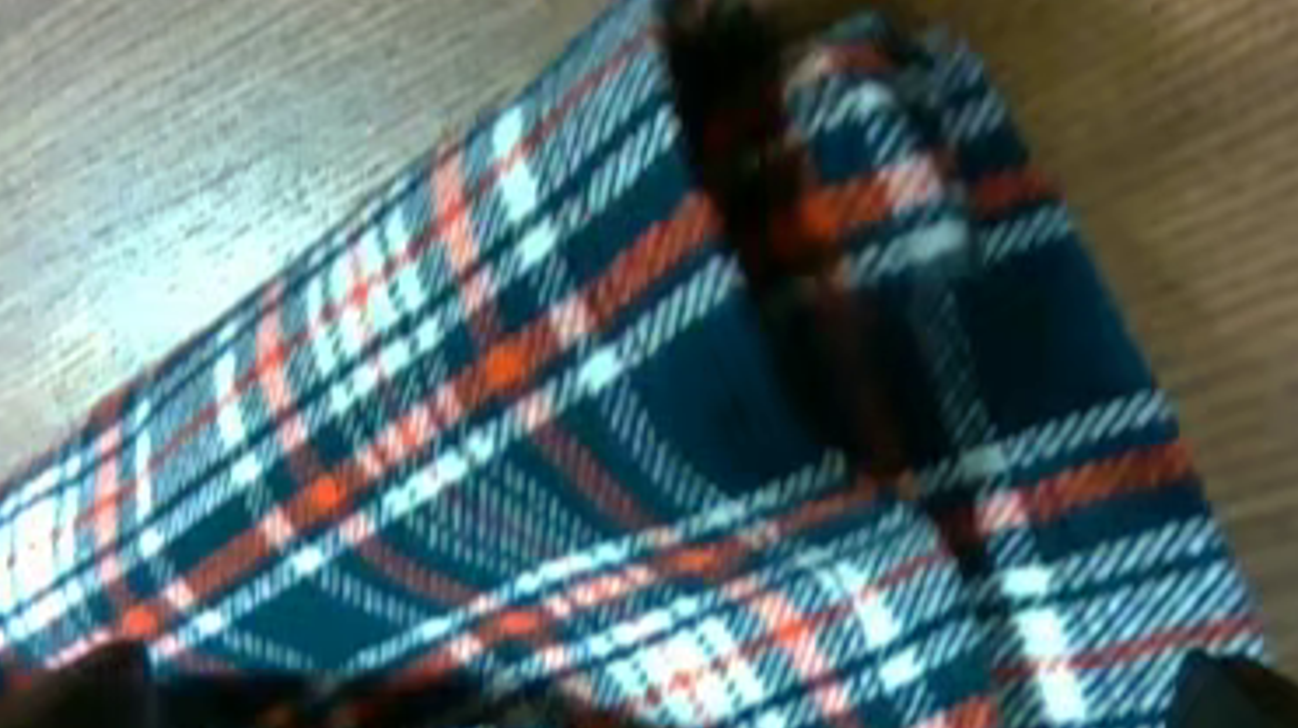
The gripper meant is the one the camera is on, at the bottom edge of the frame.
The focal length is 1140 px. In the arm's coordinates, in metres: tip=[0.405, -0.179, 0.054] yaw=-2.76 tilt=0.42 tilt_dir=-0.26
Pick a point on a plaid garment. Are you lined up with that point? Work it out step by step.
Plaid garment: pixel (659, 495)
Going straight down, the gripper lands at: (793, 553)
Gap right in the image: about -0.014 m
Gap up in the image: about 0.007 m
Image right, in the arm's axes = (cos(yaw), sin(yaw)) = (cos(-2.76), sin(-2.76)) = (-0.928, -0.372)
Image up, in the arm's axes = (-sin(yaw), cos(yaw)) = (0.372, -0.928)
Move = gap right * image right + gap up * image up = -0.014 * (-0.928, -0.372) + 0.007 * (0.372, -0.928) = (0.016, -0.001) m
Target = tip + move = (0.405, -0.179) + (0.016, -0.001) = (0.421, -0.180) m
Length of the move = sqrt(0.016^2 + (-0.001)^2) = 0.016 m
Lined up (within 0.02 m)? 0.016 < 0.02, so yes
